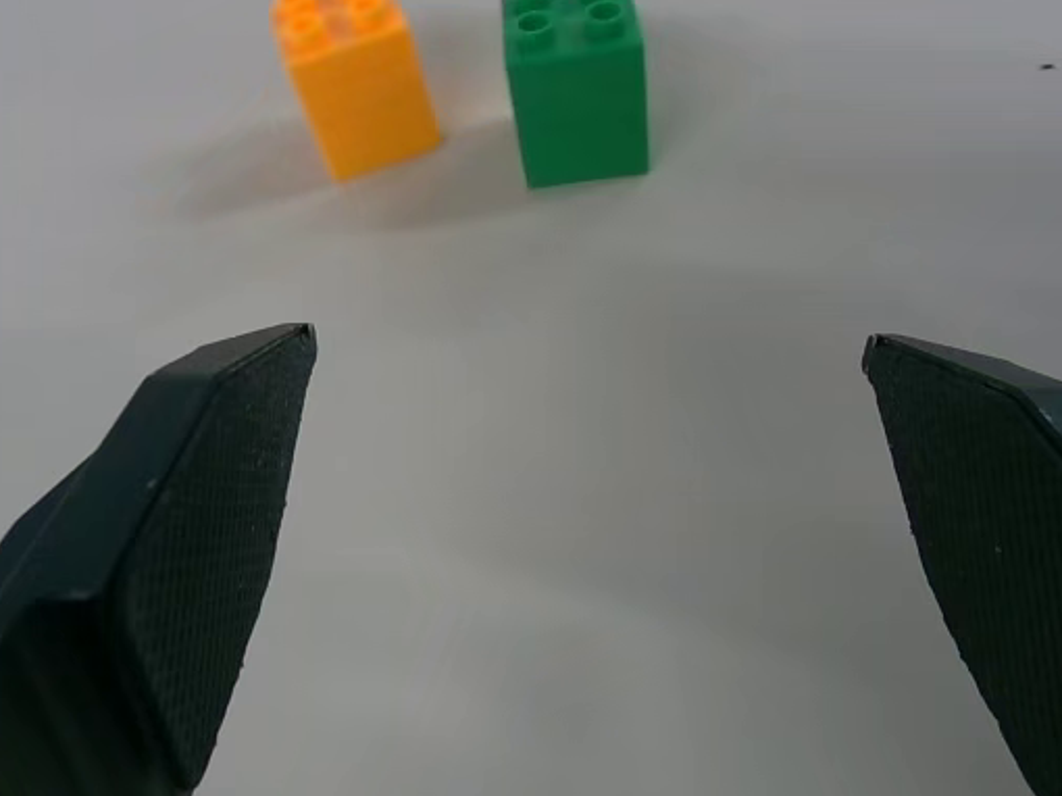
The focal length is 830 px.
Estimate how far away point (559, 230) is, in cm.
19.6
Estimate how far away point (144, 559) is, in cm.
6.1
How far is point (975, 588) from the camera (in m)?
0.078
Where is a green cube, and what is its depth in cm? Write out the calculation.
Pixel: (573, 53)
Opposite edges: (508, 84), (644, 66)
Span in pixels = sqrt((644 - 508)^2 + (84 - 66)^2) = 137 px
Actual span ≈ 3.1 cm
Depth = focal length * actual span / span in pixels = 830 * 3.1 / 137 = 18.8 cm
